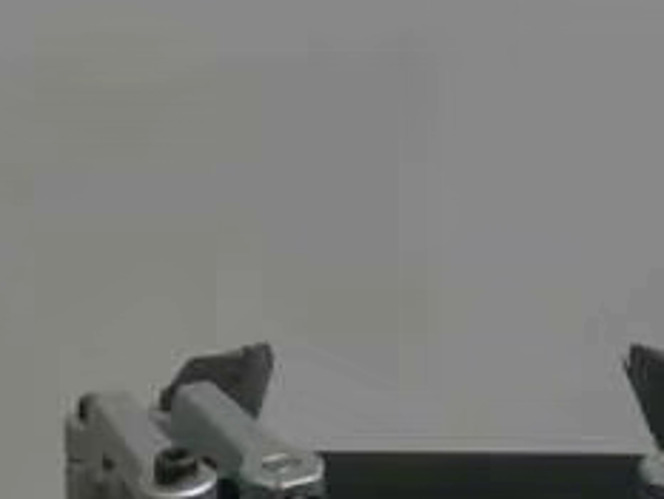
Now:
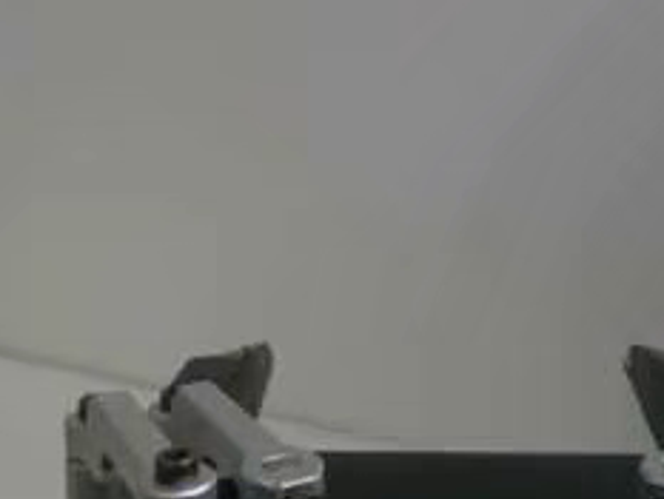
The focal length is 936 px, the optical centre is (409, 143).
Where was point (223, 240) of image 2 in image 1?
out of view
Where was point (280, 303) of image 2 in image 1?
out of view
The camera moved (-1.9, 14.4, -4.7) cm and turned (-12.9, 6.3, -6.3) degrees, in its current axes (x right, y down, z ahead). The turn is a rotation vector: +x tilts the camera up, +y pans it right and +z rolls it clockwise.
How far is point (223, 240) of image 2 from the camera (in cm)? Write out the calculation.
Same point in image 1: out of view, so can't triangulate
Depth by eye ≈ 65.7 cm
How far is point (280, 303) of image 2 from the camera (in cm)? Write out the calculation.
Same point in image 1: out of view, so can't triangulate
Depth by eye ≈ 66.2 cm
